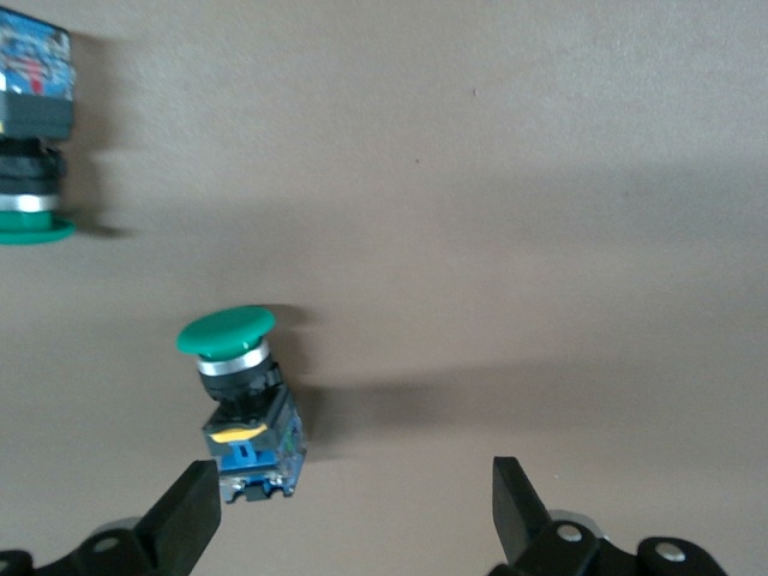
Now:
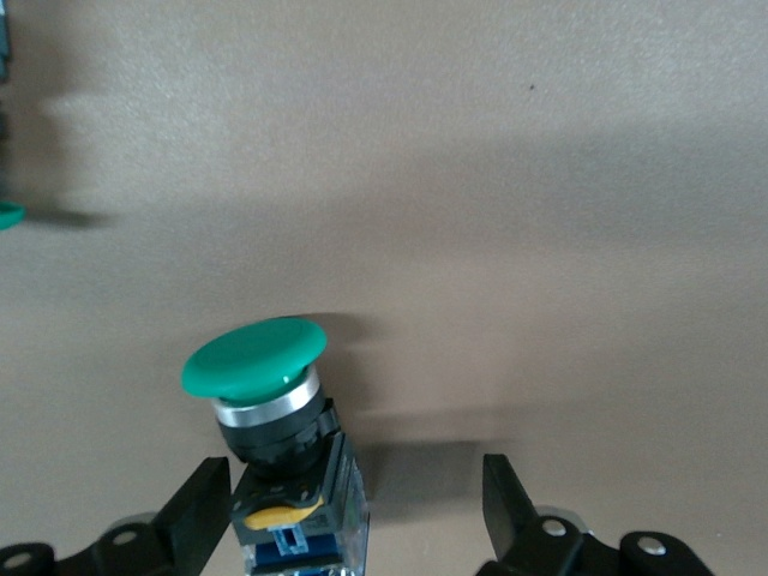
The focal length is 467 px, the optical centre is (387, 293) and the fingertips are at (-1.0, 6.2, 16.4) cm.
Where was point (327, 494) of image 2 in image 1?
[269, 422]
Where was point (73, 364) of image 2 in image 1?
[97, 331]
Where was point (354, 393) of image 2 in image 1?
[296, 361]
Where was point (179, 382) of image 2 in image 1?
[173, 344]
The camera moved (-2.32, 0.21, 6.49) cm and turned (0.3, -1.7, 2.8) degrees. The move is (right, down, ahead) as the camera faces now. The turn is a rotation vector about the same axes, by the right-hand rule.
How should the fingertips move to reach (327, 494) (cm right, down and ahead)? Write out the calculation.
Match in image 1: (269, 422)
Lens distortion: small
Corrected for the turn = (269, 422) rotated by (-0.3, 1.7, -2.8) degrees = (290, 429)
Shift in y = 429 - 494 = -65 px
Pixels from centre = 429 - 293 = 136 px
Depth = (focal length × move down - pixels from centre × move ahead) / shift = (467 × 0.21 - 136 × 6.49) / (-65) = (98.07 - 882.64) / (-65) = -784.57 / (-65) = 12.1 cm
Right of the camera = (x - centre x) × depth / focal length = (327 - 387) × 12.1 / 467 = -1.6 cm
Down from the camera = (y - centre y) × depth / focal length = (494 - 293) × 12.1 / 467 = 5.2 cm
Offset = (right, down, depth) - fingertips = (-1.6, 5.2, 12.1) - (-1.0, 6.2, 16.4) = (-0.6, -1.0, -4.3) cm
Between the fingers? maybe
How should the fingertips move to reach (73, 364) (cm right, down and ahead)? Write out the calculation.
Match in image 1: (97, 331)
Lens distortion: small
Corrected for the turn = (97, 331) rotated by (-0.3, 1.7, -2.8) degrees = (118, 346)
Shift in x = 118 - 73 = 45 px
Pixels from centre = 118 - 387 = -269 px
Depth = (focal length × move right - pixels from centre × move ahead) / shift = (467 × (-2.32) - (-269) × 6.49) / 45 = (-1083.44 - (-1745.81)) / 45 = 662.37 / 45 = 14.7 cm
Right of the camera = (x - centre x) × depth / focal length = (73 - 387) × 14.7 / 467 = -9.9 cm
Down from the camera = (y - centre y) × depth / focal length = (364 - 293) × 14.7 / 467 = 2.2 cm
Offset = (right, down, depth) - fingertips = (-9.9, 2.2, 14.7) - (-1.0, 6.2, 16.4) = (-8.9, -4.0, -1.7) cm
Between the fingers? no
